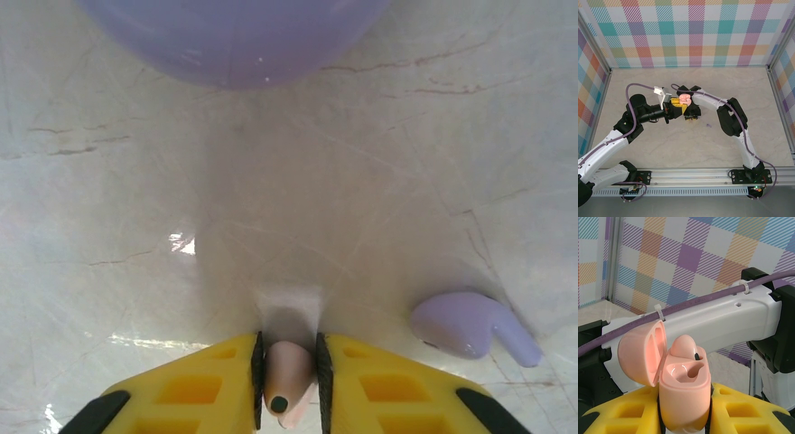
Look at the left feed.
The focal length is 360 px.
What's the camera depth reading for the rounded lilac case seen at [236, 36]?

The depth is 6 centimeters.

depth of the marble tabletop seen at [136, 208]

Estimated at 8 centimeters.

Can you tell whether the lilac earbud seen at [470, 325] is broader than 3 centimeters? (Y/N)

N

